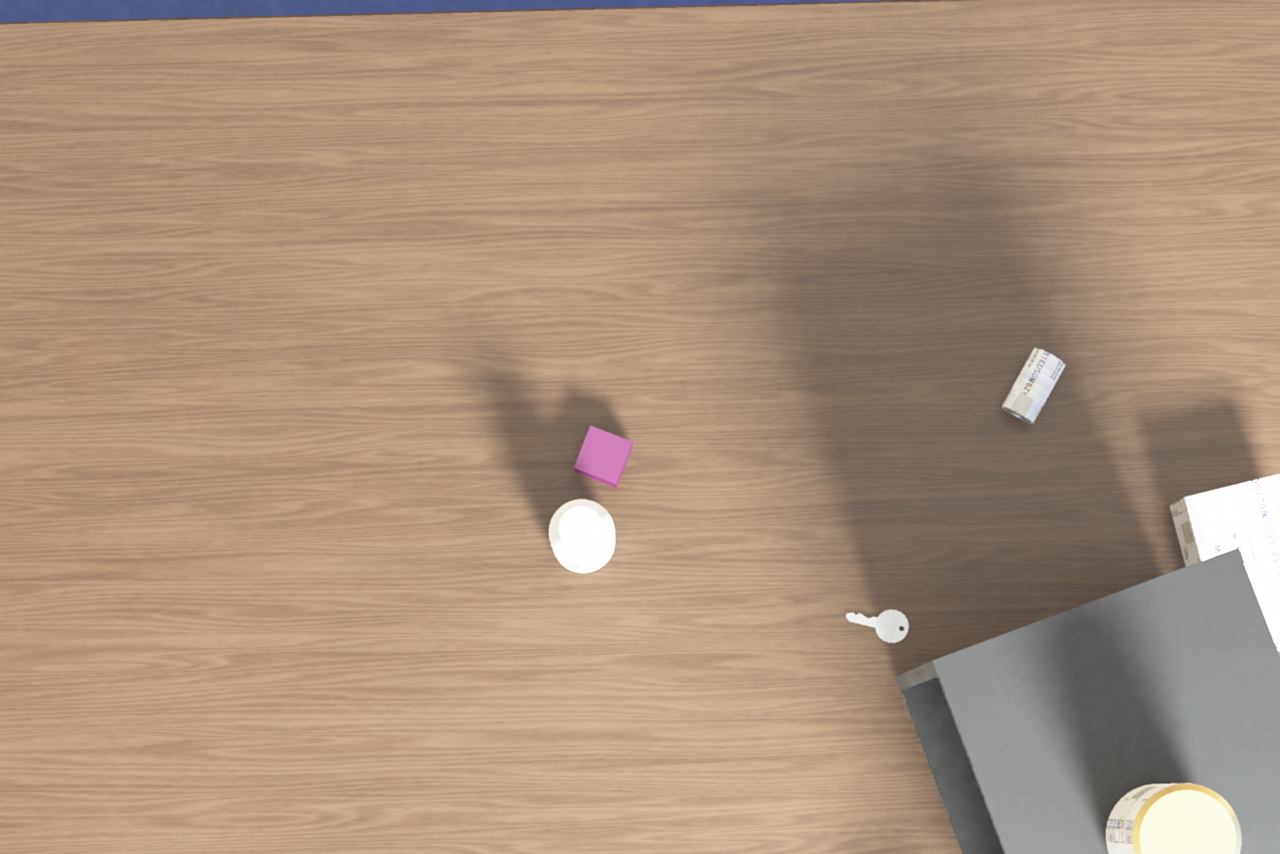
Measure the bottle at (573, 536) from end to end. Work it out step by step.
Real size: about 4.4 cm
Edge pixels: (550, 540), (613, 531)
Apparent size = sqrt((613 - 550)^2 + (540 - 531)^2) = 64 px
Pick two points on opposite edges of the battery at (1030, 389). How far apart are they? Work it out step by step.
Real size: about 5.3 cm
Edge pixels: (1016, 417), (1050, 354)
Apparent size = sqrt((1050 - 1016)^2 + (417 - 354)^2) = 72 px
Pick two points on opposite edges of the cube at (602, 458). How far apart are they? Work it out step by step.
Real size: about 3.6 cm
Edge pixels: (594, 479), (612, 434)
Apparent size = sqrt((612 - 594)^2 + (479 - 434)^2) = 48 px
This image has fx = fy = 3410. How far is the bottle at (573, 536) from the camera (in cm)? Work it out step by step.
Distance = focal length * real size / apparent size = 3410 * 4.4 / 64 = 234.4 cm
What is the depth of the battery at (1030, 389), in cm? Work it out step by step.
Distance = focal length * real size / apparent size = 3410 * 5.3 / 72 = 251.0 cm
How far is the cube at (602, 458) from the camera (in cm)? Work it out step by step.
Distance = focal length * real size / apparent size = 3410 * 3.6 / 48 = 255.8 cm
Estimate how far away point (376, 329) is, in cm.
251.6
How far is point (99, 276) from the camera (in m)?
2.520
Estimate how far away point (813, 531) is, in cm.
250.1
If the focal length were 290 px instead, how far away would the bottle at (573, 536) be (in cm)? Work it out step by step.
Distance = focal length * real size / apparent size = 290 * 4.4 / 64 = 19.9 cm
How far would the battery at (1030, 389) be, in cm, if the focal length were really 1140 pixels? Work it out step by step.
Distance = focal length * real size / apparent size = 1140 * 5.3 / 72 = 83.9 cm
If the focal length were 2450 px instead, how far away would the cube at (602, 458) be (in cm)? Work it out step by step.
Distance = focal length * real size / apparent size = 2450 * 3.6 / 48 = 183.8 cm
